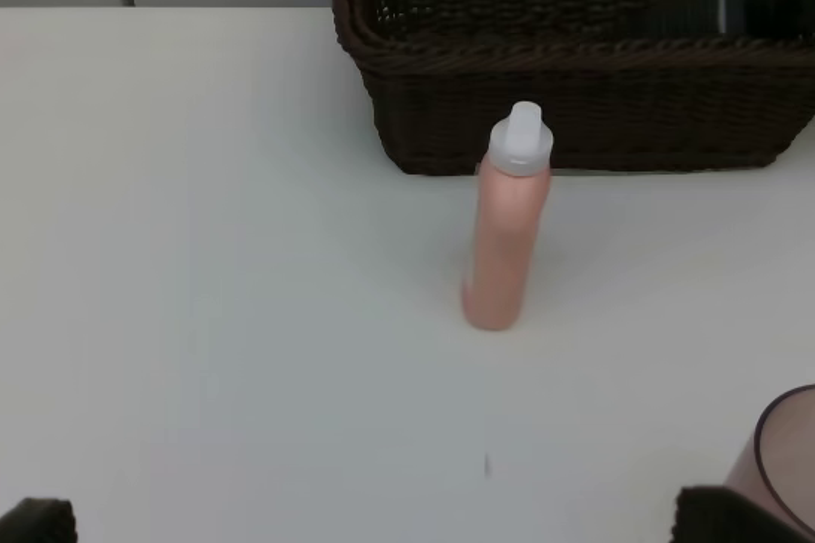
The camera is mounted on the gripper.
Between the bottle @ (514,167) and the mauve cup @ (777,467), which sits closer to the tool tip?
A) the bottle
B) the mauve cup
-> B
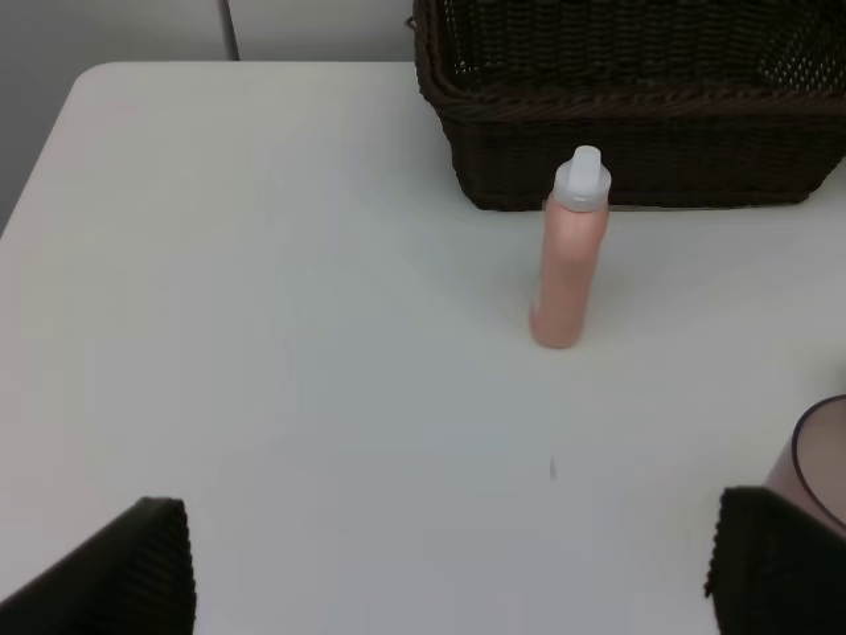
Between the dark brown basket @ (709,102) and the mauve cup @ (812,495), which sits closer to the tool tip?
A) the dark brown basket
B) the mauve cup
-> B
